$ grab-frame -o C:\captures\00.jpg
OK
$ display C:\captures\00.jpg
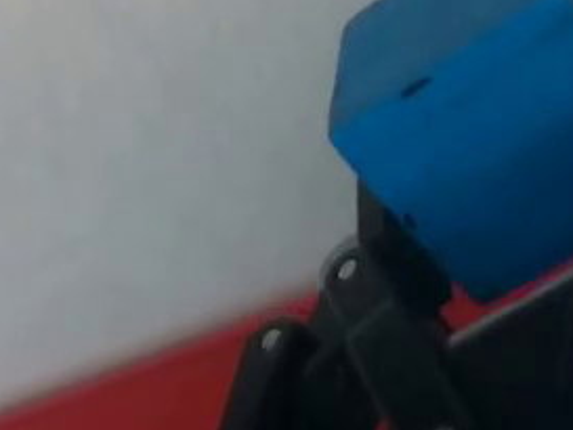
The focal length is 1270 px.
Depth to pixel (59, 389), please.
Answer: approx. 49.3 centimeters
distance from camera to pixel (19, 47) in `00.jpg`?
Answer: approx. 42.3 centimeters
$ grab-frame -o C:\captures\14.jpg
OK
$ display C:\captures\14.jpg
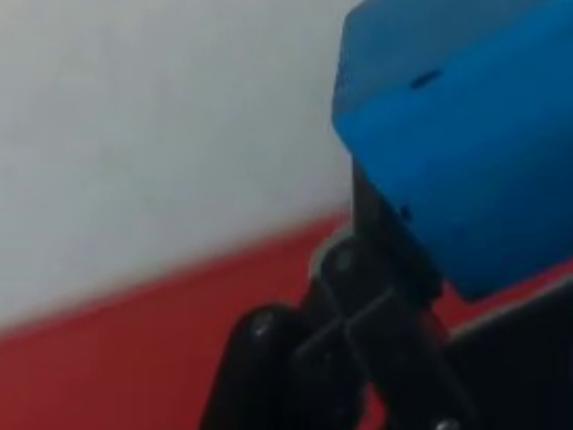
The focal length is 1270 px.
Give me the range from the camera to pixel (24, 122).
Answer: approx. 48.8 centimeters
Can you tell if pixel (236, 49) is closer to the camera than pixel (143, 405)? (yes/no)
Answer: yes
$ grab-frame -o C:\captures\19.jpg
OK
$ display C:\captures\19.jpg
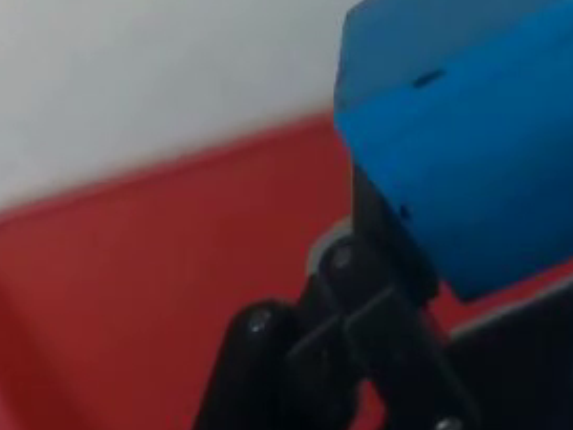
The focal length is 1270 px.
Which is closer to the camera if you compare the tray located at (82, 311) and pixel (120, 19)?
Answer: pixel (120, 19)
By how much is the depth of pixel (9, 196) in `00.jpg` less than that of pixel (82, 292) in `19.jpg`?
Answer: 10.0 centimeters
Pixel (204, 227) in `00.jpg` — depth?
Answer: approx. 45.0 centimeters
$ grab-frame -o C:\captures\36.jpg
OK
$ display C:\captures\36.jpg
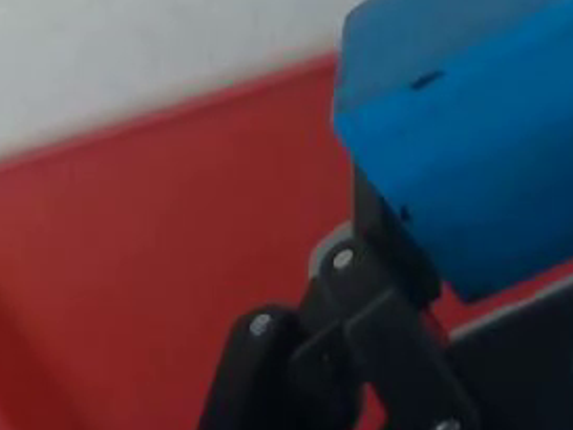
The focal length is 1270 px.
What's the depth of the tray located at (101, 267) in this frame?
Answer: approx. 53.0 centimeters
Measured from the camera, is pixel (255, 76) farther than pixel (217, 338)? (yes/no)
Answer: no
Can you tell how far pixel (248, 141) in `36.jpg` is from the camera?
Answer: approx. 48.6 centimeters
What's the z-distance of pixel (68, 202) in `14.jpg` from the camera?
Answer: approx. 50.2 centimeters
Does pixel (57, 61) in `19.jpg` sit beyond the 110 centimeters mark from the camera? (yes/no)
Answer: no
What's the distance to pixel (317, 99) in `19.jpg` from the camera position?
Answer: approx. 48.8 centimeters
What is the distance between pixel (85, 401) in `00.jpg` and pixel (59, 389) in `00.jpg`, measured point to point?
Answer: approx. 1.1 centimeters
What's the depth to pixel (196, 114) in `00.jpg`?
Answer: approx. 42.9 centimeters
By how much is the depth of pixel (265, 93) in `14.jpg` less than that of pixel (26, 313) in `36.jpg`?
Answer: 7.7 centimeters
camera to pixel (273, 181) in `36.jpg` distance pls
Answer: approx. 49.5 centimeters
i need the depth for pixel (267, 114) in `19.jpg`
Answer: approx. 49.5 centimeters
